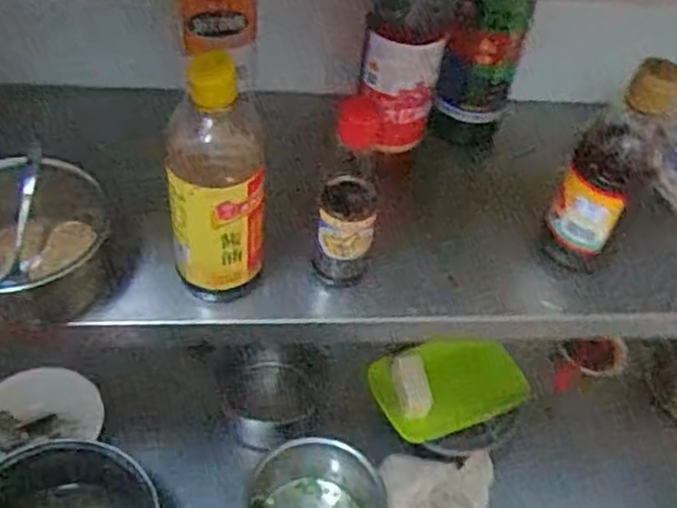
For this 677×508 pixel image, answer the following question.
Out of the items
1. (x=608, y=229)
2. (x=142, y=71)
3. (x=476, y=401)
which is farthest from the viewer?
(x=476, y=401)

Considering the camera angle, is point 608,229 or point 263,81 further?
point 263,81

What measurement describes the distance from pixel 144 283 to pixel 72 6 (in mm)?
249

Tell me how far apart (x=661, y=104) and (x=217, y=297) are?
14.35 inches

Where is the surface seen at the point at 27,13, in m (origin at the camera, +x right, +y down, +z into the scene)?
(-0.276, -0.213, 0.649)

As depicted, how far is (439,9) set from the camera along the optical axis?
59.8cm

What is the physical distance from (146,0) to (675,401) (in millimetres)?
856

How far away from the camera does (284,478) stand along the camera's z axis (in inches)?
35.20

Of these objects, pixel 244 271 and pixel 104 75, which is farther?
pixel 104 75

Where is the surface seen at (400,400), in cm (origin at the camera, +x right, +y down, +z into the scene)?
(7.0, 16.4, 83.4)

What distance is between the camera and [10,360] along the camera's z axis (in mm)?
896

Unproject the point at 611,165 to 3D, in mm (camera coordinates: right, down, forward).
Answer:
(213, -69, 570)

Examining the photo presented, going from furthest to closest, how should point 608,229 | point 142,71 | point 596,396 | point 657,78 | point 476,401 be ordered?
point 596,396
point 476,401
point 142,71
point 608,229
point 657,78

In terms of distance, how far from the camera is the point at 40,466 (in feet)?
2.70

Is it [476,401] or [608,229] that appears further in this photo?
[476,401]

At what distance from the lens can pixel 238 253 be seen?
21.47 inches

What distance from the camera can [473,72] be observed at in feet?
2.23

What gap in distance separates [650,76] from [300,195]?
0.41m

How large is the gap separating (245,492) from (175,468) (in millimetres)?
90

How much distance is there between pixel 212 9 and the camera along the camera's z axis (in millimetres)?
589

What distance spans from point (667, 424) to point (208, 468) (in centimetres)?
62.1

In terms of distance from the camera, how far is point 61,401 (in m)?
0.90

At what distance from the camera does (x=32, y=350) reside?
35.42 inches
